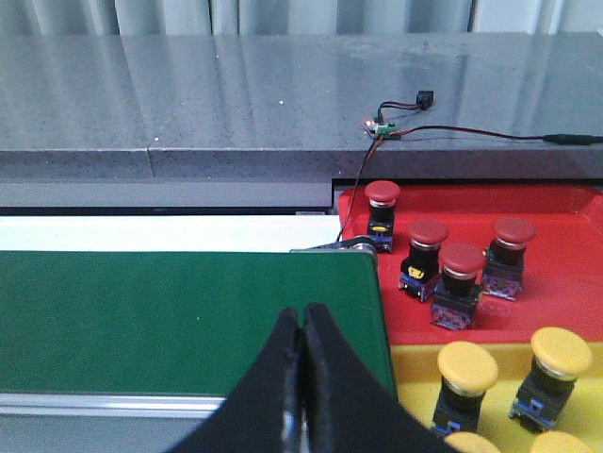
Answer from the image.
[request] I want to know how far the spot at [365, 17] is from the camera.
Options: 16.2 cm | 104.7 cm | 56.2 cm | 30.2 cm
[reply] 104.7 cm
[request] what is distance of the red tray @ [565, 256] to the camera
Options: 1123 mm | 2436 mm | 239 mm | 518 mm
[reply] 518 mm
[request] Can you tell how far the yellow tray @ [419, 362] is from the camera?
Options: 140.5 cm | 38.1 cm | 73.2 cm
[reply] 38.1 cm
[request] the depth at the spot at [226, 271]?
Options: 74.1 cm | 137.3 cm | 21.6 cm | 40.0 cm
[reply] 40.0 cm
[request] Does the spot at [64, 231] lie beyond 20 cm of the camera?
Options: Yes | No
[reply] Yes
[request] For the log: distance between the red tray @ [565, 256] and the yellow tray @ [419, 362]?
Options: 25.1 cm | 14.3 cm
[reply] 25.1 cm
